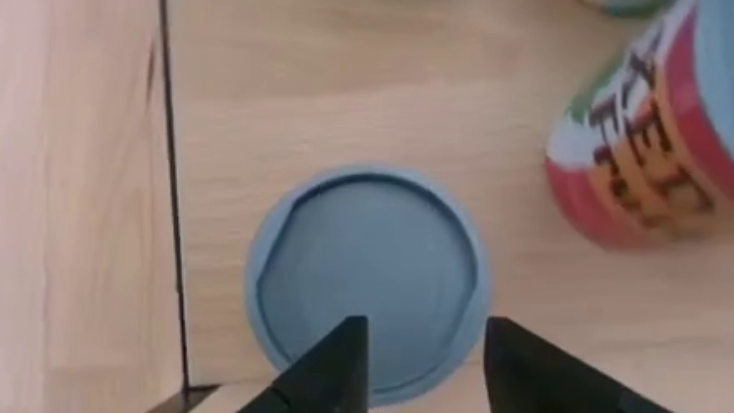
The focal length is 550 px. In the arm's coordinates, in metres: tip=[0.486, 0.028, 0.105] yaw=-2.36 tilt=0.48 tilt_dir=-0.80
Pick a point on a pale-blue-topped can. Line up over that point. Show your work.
Pale-blue-topped can: pixel (369, 272)
Going straight down, the gripper lands at: (410, 331)
Offset right in the image ≈ -0.011 m
Offset up in the image ≈ 0.016 m
Image right, in the arm's axes = (cos(yaw), sin(yaw)) = (cos(-2.36), sin(-2.36)) = (-0.710, -0.704)
Image up, in the arm's axes = (-sin(yaw), cos(yaw)) = (0.704, -0.710)
Move = offset right · image right + offset up · image up = -0.011 · (-0.710, -0.704) + 0.016 · (0.704, -0.710) = (0.019, -0.004) m
Target = tip + move = (0.486, 0.028) + (0.019, -0.004) = (0.505, 0.024) m
Length of the move = √(0.019² + (-0.004)²) = 0.019 m
Lined up before the move (within 0.02 m)? 0.019 < 0.02, so yes
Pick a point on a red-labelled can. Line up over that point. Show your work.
Red-labelled can: pixel (724, 99)
Going straight down, the gripper lands at: (410, 331)
Offset right in the image ≈ 0.054 m
Offset up in the image ≈ 0.045 m
Image right, in the arm's axes = (cos(yaw), sin(yaw)) = (cos(-2.36), sin(-2.36)) = (-0.710, -0.704)
Image up, in the arm's axes = (-sin(yaw), cos(yaw)) = (0.704, -0.710)
Move = offset right · image right + offset up · image up = 0.054 · (-0.710, -0.704) + 0.045 · (0.704, -0.710) = (-0.007, -0.070) m
Target = tip + move = (0.486, 0.028) + (-0.007, -0.070) = (0.479, -0.042) m
Length of the move = √((-0.007)² + (-0.070)²) = 0.070 m
Lined up before the move (within 0.02 m)? 0.070 ≥ 0.02, so no
